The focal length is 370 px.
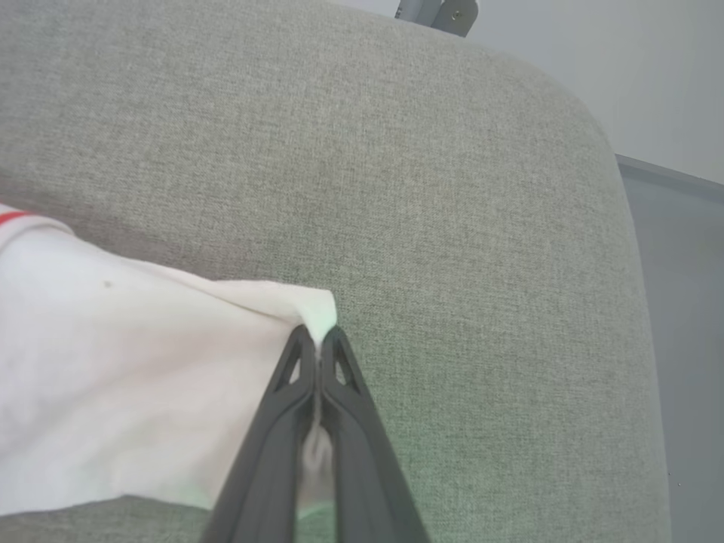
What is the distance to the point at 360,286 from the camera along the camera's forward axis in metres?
0.16

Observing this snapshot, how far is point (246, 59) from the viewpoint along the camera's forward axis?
181mm

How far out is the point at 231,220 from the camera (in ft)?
0.55

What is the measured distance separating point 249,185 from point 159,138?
1.97 inches

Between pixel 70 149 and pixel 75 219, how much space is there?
0.121ft

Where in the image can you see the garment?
(79,354)

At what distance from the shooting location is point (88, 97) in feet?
0.54

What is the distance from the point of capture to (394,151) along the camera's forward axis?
0.592ft

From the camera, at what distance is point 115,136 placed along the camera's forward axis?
6.40 inches

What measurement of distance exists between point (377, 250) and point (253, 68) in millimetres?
113

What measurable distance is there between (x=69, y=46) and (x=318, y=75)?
13.2cm

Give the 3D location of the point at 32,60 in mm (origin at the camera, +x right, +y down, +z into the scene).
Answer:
(-165, -107, 162)

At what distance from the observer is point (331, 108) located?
0.18m

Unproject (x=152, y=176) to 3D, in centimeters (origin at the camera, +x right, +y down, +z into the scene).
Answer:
(-9.8, -4.4, 16.2)

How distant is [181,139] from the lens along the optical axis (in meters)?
0.17
